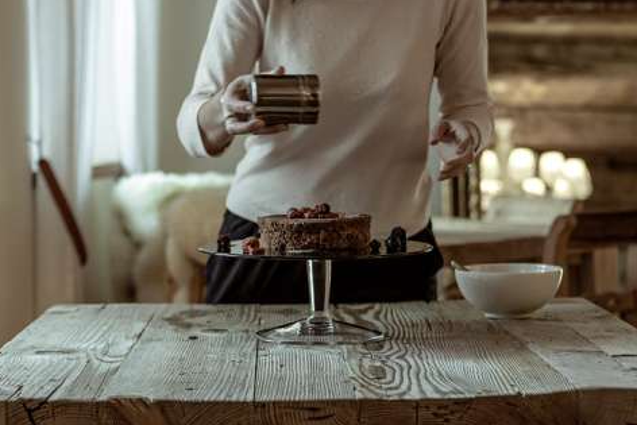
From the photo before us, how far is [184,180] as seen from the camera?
3.65 metres

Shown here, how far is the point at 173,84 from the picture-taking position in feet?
14.4

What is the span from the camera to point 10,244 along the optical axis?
9.60 feet

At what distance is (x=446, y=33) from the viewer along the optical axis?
1776 mm

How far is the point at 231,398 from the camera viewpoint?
3.88 feet

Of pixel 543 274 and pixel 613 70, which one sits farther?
pixel 613 70

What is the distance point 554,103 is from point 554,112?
36mm

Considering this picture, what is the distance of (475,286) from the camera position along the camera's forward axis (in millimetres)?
1605

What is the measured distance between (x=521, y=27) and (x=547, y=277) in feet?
10.2

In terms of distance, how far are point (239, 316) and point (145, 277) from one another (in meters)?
1.89

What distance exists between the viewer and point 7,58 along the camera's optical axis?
2.83 m

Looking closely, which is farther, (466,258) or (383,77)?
(466,258)

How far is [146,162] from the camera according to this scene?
13.6 feet

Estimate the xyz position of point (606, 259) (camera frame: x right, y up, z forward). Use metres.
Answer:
(0.92, -0.15, 3.96)

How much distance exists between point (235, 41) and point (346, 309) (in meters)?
0.40

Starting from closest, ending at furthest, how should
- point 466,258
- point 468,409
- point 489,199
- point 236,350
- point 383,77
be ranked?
point 468,409 → point 236,350 → point 383,77 → point 466,258 → point 489,199

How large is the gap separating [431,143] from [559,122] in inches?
118

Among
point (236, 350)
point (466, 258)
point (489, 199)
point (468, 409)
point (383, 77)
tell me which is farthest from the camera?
point (489, 199)

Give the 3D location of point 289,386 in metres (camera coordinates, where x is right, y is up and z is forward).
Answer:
(-0.03, -0.17, 1.22)

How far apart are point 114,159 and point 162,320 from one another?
2484 mm

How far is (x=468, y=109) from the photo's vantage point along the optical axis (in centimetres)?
179

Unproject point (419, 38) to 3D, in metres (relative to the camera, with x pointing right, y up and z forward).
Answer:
(0.14, 0.24, 1.72)

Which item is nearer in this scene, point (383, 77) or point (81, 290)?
point (383, 77)
